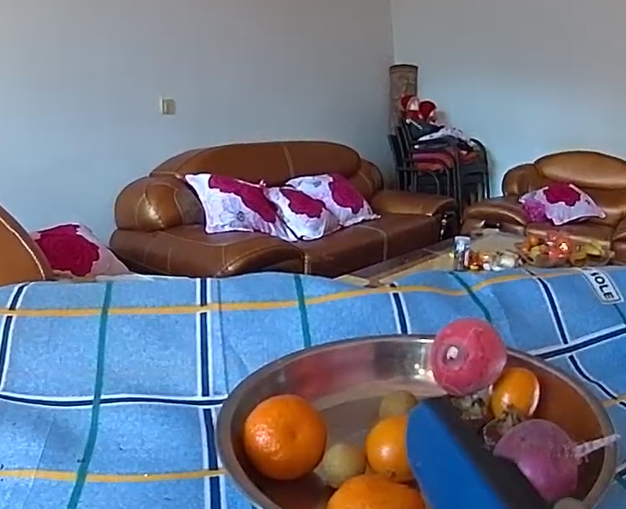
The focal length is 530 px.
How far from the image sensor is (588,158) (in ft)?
11.573

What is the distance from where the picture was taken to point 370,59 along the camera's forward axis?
14.310ft

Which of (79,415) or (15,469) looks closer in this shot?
(15,469)

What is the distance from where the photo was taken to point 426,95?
4554 millimetres

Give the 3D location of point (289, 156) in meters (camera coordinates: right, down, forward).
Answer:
(-0.141, -0.620, 3.316)

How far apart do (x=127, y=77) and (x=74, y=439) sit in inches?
106.97

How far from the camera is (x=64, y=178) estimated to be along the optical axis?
7.973 ft

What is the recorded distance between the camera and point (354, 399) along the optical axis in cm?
36.6

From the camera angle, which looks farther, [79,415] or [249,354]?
[249,354]

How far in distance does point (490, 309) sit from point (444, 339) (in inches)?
5.13

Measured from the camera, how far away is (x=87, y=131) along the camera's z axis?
2495 millimetres

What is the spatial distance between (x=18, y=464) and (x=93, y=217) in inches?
99.69

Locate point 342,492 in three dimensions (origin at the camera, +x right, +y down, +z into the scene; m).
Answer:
(0.017, 0.105, 0.218)

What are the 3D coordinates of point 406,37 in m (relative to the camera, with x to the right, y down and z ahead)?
(0.952, -1.977, 4.558)

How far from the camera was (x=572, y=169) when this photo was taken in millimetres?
3553

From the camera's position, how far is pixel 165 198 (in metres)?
2.529

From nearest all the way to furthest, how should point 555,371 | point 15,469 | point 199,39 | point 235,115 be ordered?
point 15,469 < point 555,371 < point 199,39 < point 235,115

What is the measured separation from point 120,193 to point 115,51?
796 mm

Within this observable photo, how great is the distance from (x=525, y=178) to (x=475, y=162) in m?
0.484

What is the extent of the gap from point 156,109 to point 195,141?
1.052 ft

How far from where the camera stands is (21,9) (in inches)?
82.93

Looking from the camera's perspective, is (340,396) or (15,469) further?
(340,396)

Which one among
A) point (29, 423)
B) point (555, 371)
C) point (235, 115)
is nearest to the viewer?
point (29, 423)
